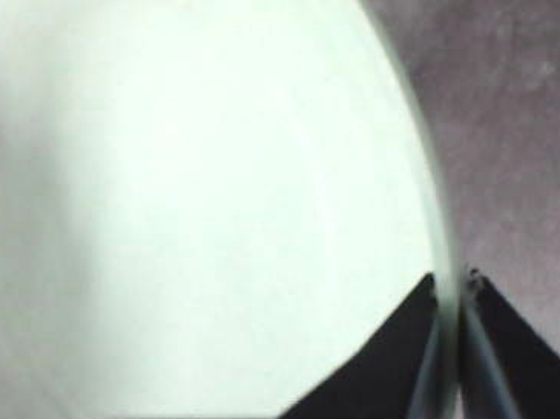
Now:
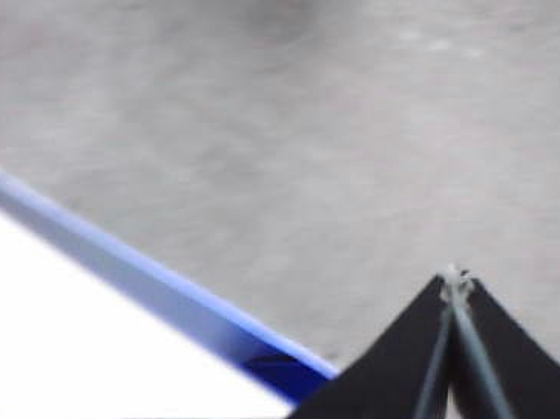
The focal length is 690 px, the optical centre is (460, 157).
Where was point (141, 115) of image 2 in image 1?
hidden
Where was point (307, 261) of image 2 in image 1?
hidden
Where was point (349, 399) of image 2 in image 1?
on the gripper
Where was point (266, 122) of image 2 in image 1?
hidden
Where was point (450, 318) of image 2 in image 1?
on the gripper
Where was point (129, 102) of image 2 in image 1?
hidden
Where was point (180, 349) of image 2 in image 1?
out of view
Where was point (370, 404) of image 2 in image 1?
on the gripper
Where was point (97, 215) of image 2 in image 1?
hidden
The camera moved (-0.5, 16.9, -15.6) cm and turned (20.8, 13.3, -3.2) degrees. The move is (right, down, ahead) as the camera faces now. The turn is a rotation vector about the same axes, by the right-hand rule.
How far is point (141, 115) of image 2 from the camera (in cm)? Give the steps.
In image 1: hidden, so can't triangulate
Depth by eye ≈ 49.8 cm
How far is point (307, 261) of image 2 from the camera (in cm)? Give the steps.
In image 1: hidden, so can't triangulate
Depth by eye ≈ 44.3 cm
